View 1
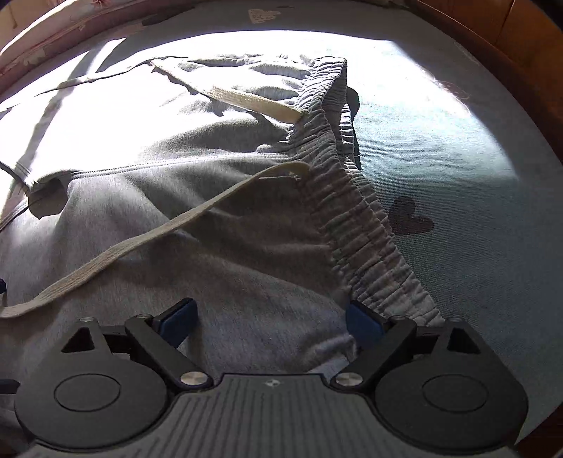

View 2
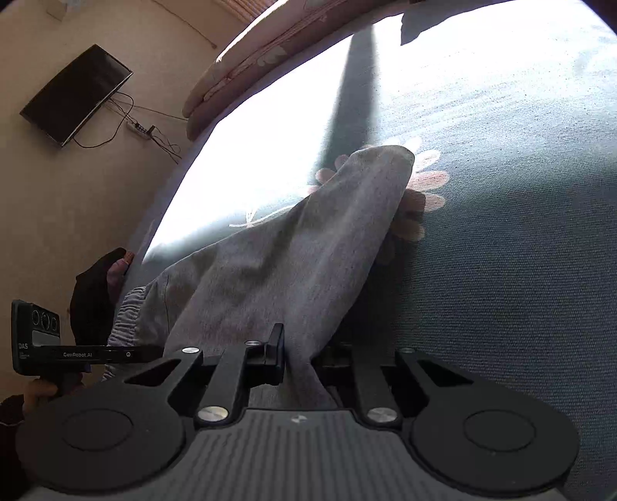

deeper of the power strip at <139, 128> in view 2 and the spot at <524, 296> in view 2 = power strip at <139, 128> in view 2
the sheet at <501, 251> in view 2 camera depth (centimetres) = 13
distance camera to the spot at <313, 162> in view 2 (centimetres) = 31
